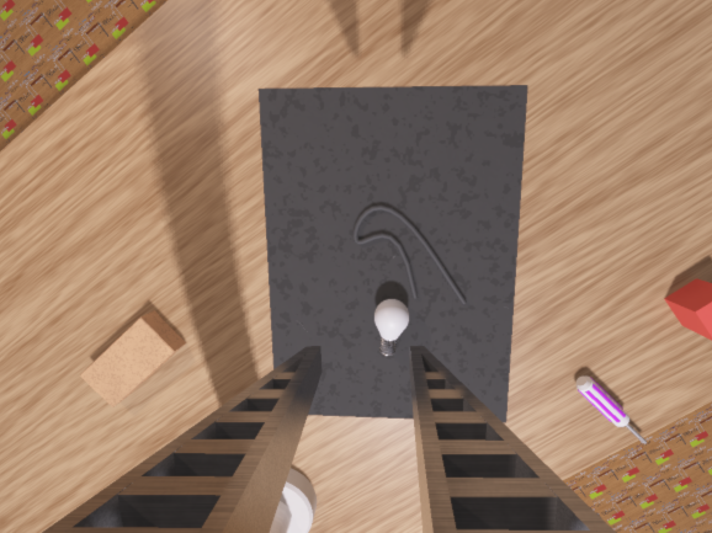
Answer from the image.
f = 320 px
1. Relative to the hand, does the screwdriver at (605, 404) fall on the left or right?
right
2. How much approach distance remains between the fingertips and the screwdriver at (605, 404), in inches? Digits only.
7.7
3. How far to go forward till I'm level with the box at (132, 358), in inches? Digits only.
8.3
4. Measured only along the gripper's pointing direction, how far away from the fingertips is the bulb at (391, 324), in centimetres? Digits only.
18.6
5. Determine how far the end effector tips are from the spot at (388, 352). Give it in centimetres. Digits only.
22.2
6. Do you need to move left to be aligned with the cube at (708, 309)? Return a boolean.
false
